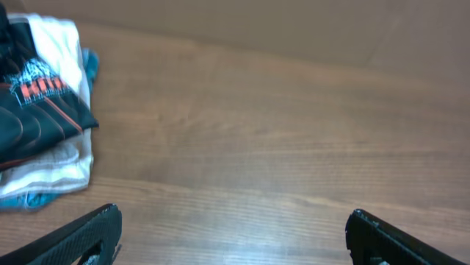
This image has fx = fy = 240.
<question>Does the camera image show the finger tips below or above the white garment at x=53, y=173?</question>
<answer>below</answer>
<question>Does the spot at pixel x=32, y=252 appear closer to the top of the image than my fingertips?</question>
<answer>no</answer>
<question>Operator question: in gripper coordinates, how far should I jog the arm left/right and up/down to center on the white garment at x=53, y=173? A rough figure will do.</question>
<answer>20 cm to the left; 8 cm down</answer>
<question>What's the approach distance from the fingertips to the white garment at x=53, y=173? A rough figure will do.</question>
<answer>~15 cm</answer>
